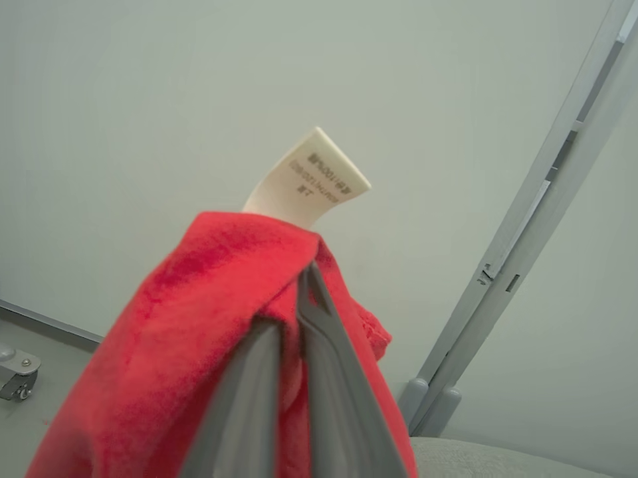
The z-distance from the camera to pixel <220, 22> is 47.6 centimeters.
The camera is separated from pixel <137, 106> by 52.0 centimeters.
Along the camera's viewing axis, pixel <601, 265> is 59.7 centimeters out.
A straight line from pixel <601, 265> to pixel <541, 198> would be 16.2 centimeters long.
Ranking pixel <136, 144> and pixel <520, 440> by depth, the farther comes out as pixel <520, 440>.
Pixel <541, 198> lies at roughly 57.5 centimeters from the camera.
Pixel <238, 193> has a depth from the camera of 57.0 centimeters.
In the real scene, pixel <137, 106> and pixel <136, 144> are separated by 6.5 centimeters, point to point.
